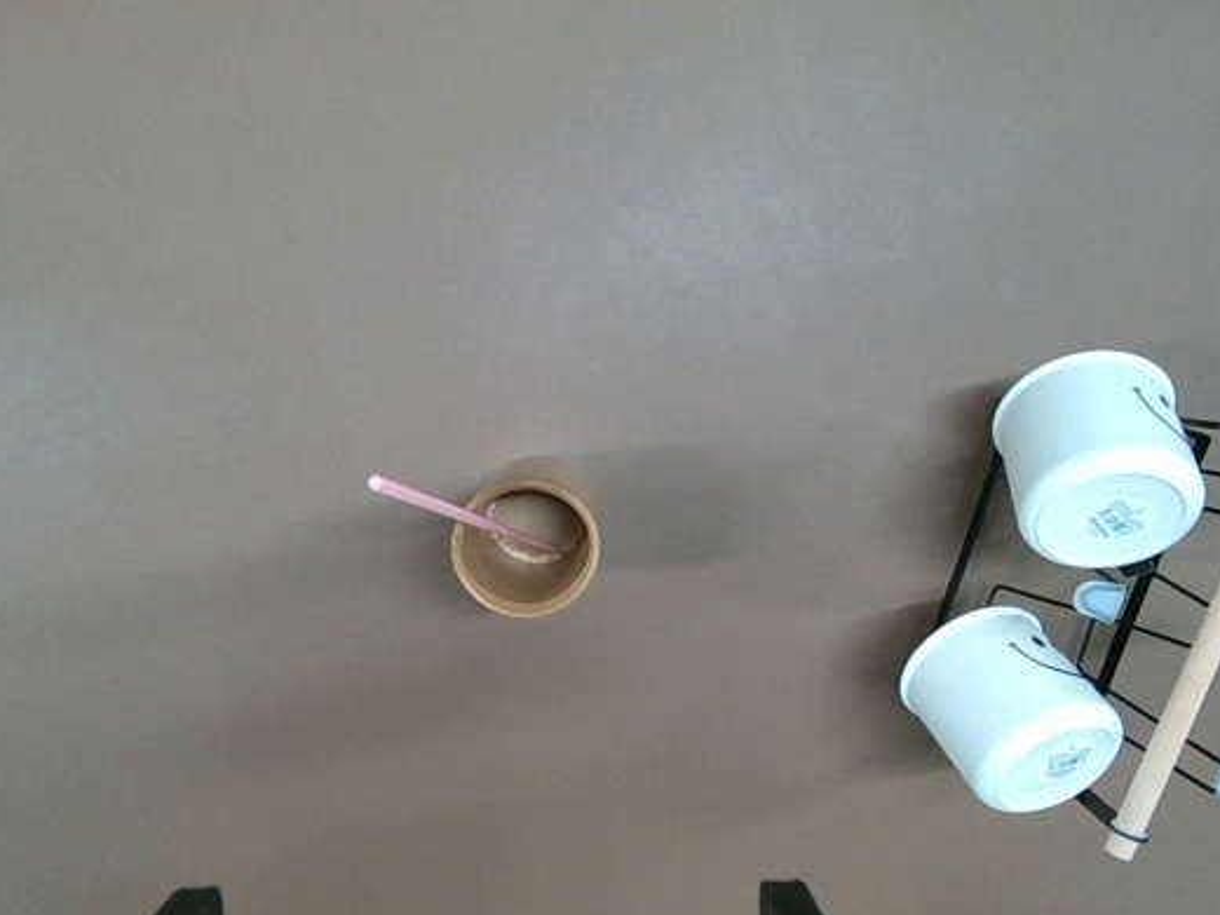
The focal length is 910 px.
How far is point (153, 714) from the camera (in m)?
0.666
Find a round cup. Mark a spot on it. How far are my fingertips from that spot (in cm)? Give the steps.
Where the fingertips would meet: pixel (497, 897), depth ≈ 16.4 cm
Round cup: pixel (1101, 468), depth ≈ 45.2 cm
Forward = object depth - fingertip depth = 45.2 - 16.4 = 28.8 cm
Right of the fingertips ≈ 28.4 cm
Down from the fingertips ≈ -10.9 cm
Total distance = √(forward² + right² + down²) = √(28.8² + 28.4² + (-10.9)²) = 41.9 cm
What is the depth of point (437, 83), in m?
0.562
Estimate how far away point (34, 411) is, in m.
0.617
